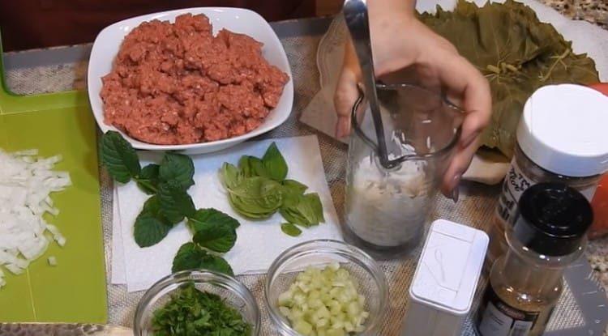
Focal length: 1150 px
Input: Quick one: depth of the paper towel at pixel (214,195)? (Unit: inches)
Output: 40.3 inches
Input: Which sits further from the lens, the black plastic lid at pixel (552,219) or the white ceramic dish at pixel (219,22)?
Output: the white ceramic dish
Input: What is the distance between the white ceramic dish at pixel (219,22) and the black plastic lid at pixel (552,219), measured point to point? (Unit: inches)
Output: 17.6 inches
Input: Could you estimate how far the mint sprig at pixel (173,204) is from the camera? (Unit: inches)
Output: 38.3 inches
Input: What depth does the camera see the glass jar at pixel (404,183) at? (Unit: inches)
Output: 36.9 inches
